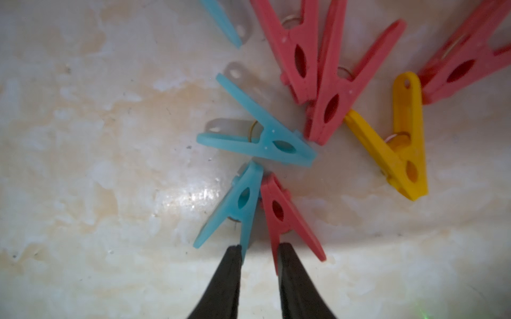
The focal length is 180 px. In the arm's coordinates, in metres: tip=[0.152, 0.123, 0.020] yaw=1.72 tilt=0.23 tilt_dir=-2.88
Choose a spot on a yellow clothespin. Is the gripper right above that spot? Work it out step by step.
Yellow clothespin: at (398, 153)
Spot straight below the gripper: (265, 242)
Offset right in the picture ≈ 0.061 m
Offset up in the picture ≈ 0.055 m
Picture right, in the arm's axes = (cos(yaw), sin(yaw)) = (cos(1.72), sin(1.72)) = (-0.149, 0.989)
Picture up, in the arm's axes = (-sin(yaw), cos(yaw)) = (-0.989, -0.149)
Move = offset right × picture right + offset up × picture up = 0.061 × (-0.149, 0.989) + 0.055 × (-0.989, -0.149) = (-0.063, 0.052) m
New position = tip + move = (0.152, 0.123) + (-0.063, 0.052) = (0.089, 0.175) m
Length of the move = √((-0.063)² + 0.052²) = 0.082 m
Lined up (within 0.02 m)? 0.082 ≥ 0.02, so no
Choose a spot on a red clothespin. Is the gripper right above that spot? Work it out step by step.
Red clothespin: at (465, 60)
Spot straight below the gripper: (265, 242)
Offset right in the picture ≈ 0.080 m
Offset up in the picture ≈ 0.091 m
Picture right, in the arm's axes = (cos(yaw), sin(yaw)) = (cos(1.72), sin(1.72)) = (-0.149, 0.989)
Picture up, in the arm's axes = (-sin(yaw), cos(yaw)) = (-0.989, -0.149)
Move = offset right × picture right + offset up × picture up = 0.080 × (-0.149, 0.989) + 0.091 × (-0.989, -0.149) = (-0.102, 0.066) m
New position = tip + move = (0.152, 0.123) + (-0.102, 0.066) = (0.050, 0.189) m
Length of the move = √((-0.102)² + 0.066²) = 0.121 m
Lined up (within 0.02 m)? 0.121 ≥ 0.02, so no
